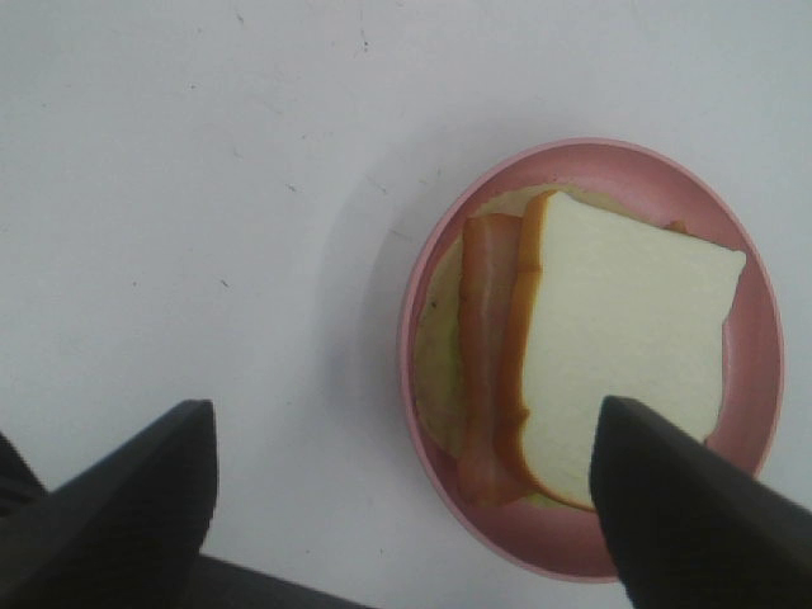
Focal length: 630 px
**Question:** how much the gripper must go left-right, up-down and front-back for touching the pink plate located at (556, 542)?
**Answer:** right by 0.076 m, down by 0.157 m, forward by 0.141 m

